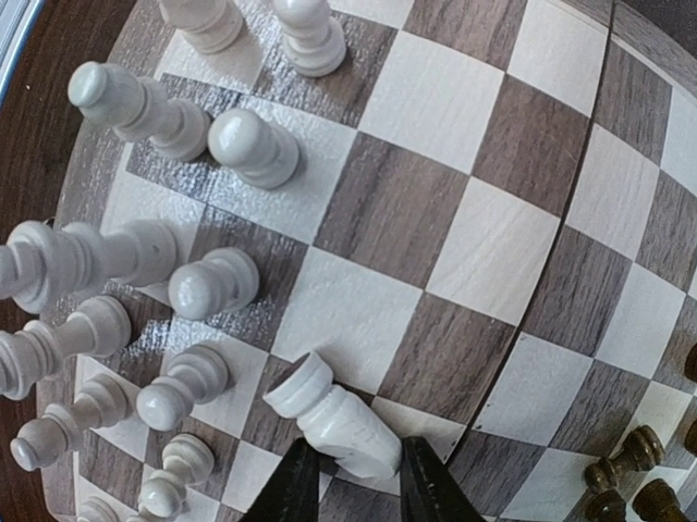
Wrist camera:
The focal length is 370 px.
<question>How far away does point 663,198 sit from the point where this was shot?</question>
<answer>roughly 84 mm</answer>
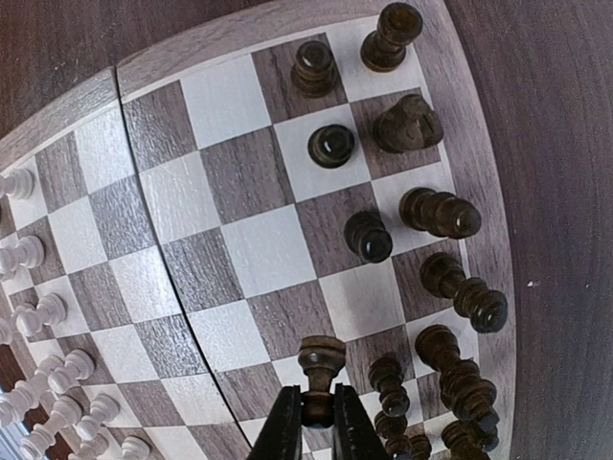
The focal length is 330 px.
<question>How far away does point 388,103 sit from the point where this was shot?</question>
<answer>roughly 116 mm</answer>
